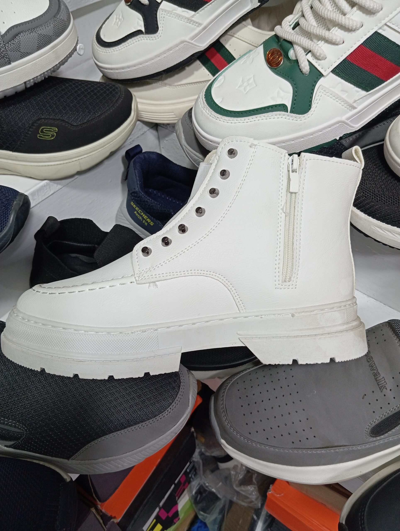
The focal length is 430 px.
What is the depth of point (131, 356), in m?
0.34
